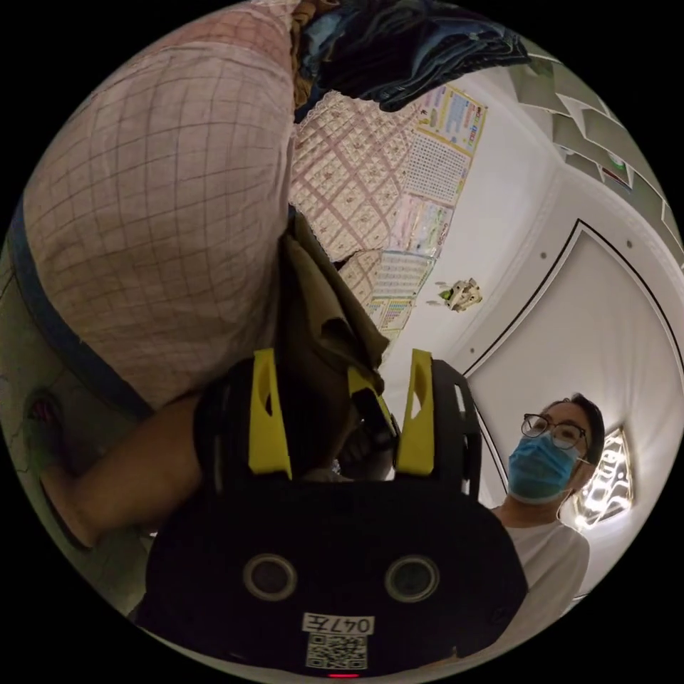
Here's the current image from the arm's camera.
Prompt: How far does the camera sit from the spot at 327,172?
Response: 1.21 meters

Prompt: What distance separates the spot at 484,261 from the camera?
Response: 3.56 meters

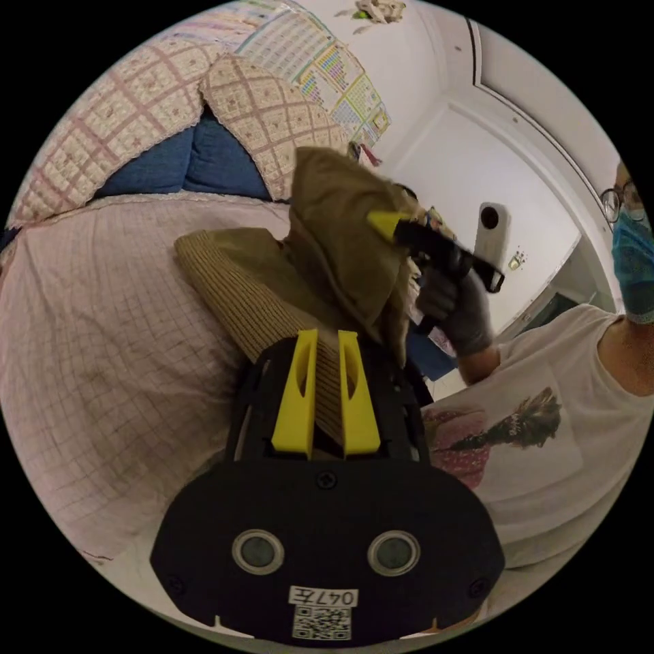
Prompt: How far does the camera sit from the spot at 273,172?
Response: 1.33 meters

Prompt: What distance separates the spot at 236,178 from the camera?
Response: 1.15 meters

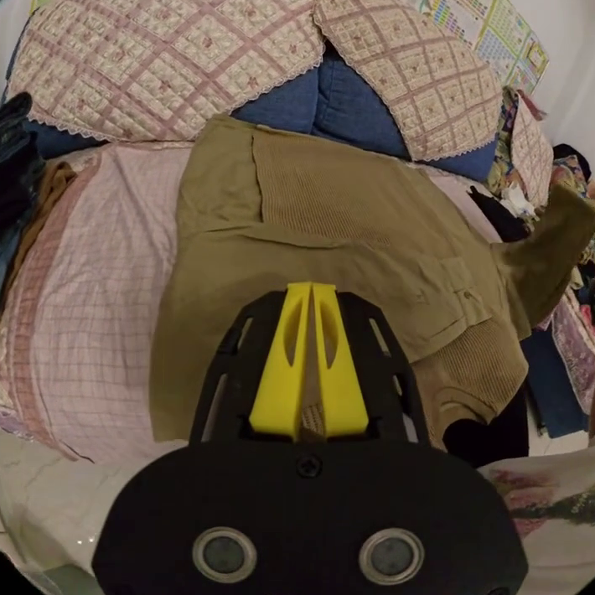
Prompt: How far does the camera sit from the spot at 480,166?
Response: 1.78 meters

Prompt: What distance separates the spot at 230,131 from the camera?
Response: 1.07 meters

